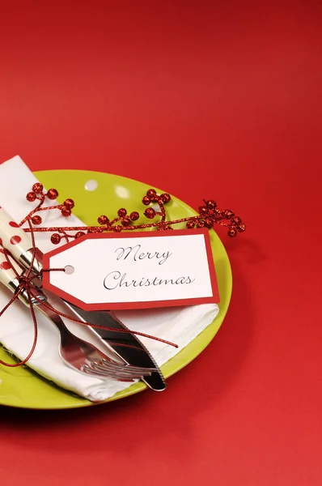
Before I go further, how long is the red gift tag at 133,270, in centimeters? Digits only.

12.9

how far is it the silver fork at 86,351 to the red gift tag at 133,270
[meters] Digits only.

0.077

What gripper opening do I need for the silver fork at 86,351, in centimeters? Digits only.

2.1

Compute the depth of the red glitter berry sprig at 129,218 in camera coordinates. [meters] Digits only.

0.767

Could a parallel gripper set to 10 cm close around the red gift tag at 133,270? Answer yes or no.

Yes

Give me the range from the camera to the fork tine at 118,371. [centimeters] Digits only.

61.4

